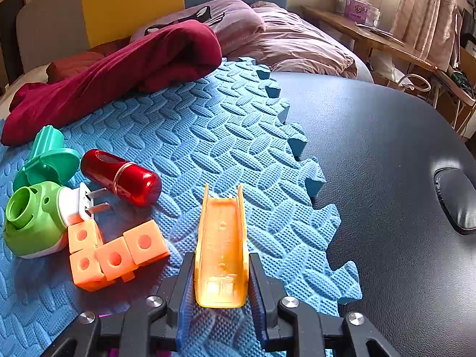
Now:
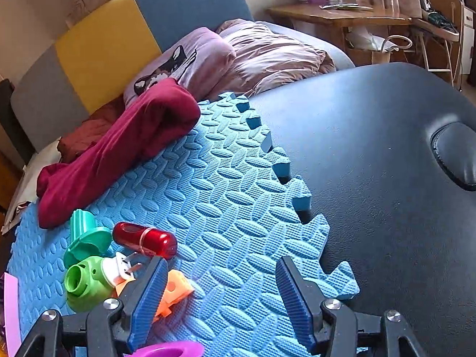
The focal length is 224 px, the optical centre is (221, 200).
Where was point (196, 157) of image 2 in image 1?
[202, 105]
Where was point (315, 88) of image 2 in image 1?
[338, 86]
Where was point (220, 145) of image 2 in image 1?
[232, 101]
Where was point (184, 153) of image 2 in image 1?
[189, 98]
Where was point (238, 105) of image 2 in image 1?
[258, 72]
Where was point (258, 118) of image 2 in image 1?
[278, 90]
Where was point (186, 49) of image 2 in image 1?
[213, 11]
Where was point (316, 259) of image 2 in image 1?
[323, 251]
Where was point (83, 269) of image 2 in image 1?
[33, 194]
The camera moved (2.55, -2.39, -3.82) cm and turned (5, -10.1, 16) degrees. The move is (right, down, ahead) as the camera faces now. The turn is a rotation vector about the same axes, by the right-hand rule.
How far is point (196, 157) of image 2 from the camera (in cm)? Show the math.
Match in image 1: (202, 105)
Lens distortion: too large to triangulate
Estimated depth: about 26.4 cm
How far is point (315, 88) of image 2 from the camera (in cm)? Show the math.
Match in image 1: (338, 86)
Lens distortion: too large to triangulate
Estimated depth: about 30.9 cm
